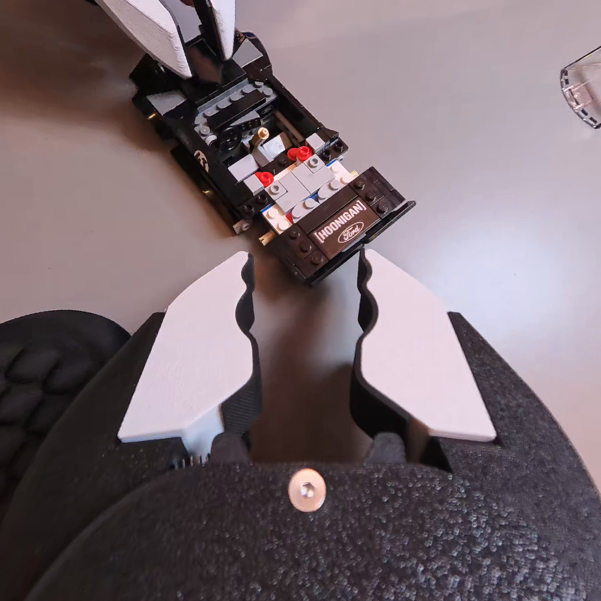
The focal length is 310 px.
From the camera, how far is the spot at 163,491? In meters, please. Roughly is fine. 0.05 meters
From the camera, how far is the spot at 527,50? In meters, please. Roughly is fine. 0.19 meters
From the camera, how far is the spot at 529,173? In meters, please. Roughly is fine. 0.17 meters
